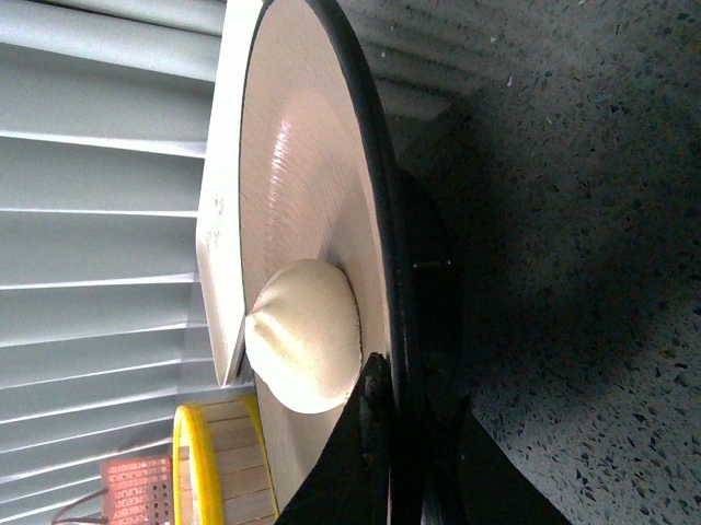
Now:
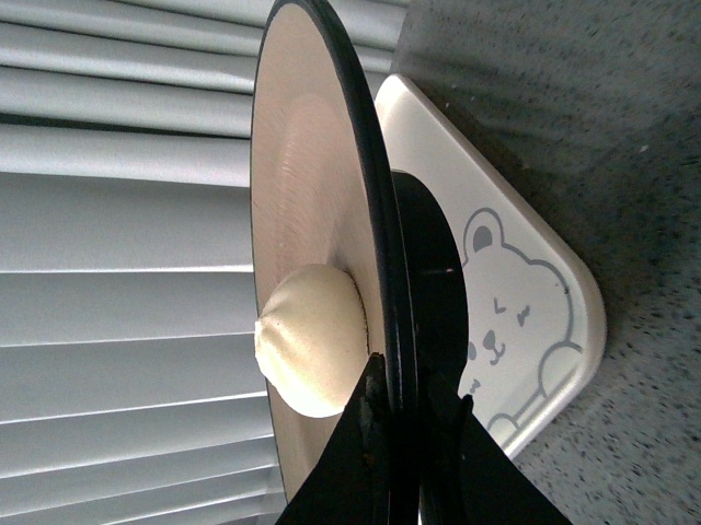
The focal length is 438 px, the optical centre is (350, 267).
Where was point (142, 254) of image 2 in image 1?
[38, 119]
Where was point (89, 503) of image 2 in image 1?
out of view
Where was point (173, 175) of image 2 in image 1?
[61, 42]
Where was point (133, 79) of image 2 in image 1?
out of view
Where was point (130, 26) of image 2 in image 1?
out of view
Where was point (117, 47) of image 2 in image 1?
out of view
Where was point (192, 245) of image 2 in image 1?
[85, 115]
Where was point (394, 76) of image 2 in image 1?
out of view
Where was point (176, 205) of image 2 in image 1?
[68, 78]
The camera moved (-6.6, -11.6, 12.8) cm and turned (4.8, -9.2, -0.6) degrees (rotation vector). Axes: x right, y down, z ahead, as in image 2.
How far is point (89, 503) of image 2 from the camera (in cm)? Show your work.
In image 1: out of view, so can't triangulate
Depth by eye ≈ 81.5 cm
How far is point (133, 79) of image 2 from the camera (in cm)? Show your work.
In image 1: out of view, so can't triangulate
Depth by eye ≈ 32.9 cm
